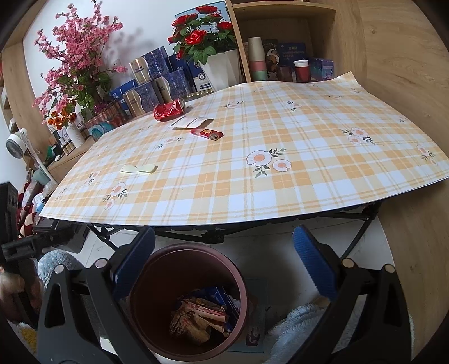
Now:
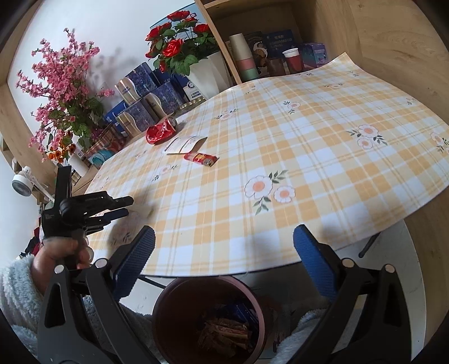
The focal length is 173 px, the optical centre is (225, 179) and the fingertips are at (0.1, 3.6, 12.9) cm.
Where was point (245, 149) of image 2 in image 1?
[249, 131]
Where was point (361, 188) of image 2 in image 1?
[349, 169]
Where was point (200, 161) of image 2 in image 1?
[207, 135]
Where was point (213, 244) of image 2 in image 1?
[213, 198]
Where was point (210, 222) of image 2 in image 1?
[211, 181]
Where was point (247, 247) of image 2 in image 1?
[246, 202]
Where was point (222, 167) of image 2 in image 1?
[226, 142]
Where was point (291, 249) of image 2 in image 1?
[286, 205]
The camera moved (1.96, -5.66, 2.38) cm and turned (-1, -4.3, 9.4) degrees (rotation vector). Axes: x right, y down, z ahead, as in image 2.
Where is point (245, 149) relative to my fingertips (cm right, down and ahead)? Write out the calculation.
Same point in image 1: (249, 131)
Lens distortion: too large to triangulate
Depth by eye ≈ 29.8 cm
Right of the camera ≈ 3.7 cm
Down from the camera ≈ -5.2 cm
Offset = (right, down, depth) − fingertips = (3.7, -5.2, 29.8) − (0.1, 3.6, 12.9) = (3.6, -8.8, 16.9) cm
Would the fingertips close on that exact spot? no
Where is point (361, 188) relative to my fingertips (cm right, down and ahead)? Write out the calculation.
Same point in image 1: (349, 169)
Lens distortion: too large to triangulate
Depth by eye ≈ 15.7 cm
Right of the camera ≈ 16.2 cm
Down from the camera ≈ 1.0 cm
Offset = (right, down, depth) − fingertips = (16.2, 1.0, 15.7) − (0.1, 3.6, 12.9) = (16.1, -2.6, 2.8) cm
Would the fingertips close on that exact spot? no
